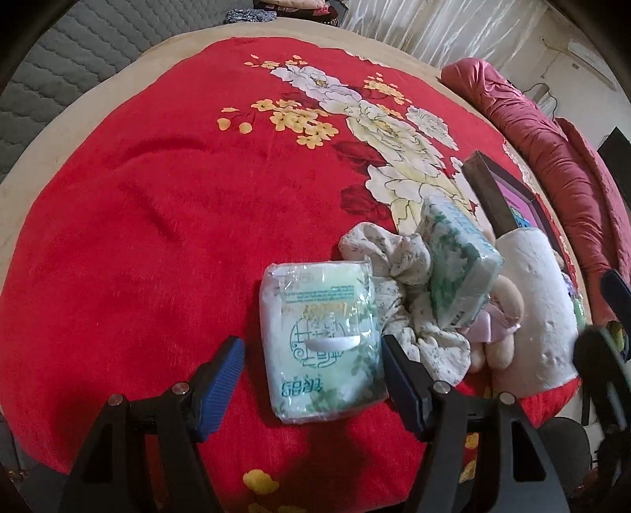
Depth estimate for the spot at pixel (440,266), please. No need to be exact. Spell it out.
One hundred sixteen millimetres.
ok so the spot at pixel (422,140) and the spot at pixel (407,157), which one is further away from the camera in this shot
The spot at pixel (422,140).
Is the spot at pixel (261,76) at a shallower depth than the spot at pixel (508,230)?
No.
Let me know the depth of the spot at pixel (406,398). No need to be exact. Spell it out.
Seventy-six millimetres.
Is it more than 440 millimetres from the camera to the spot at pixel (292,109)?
No.
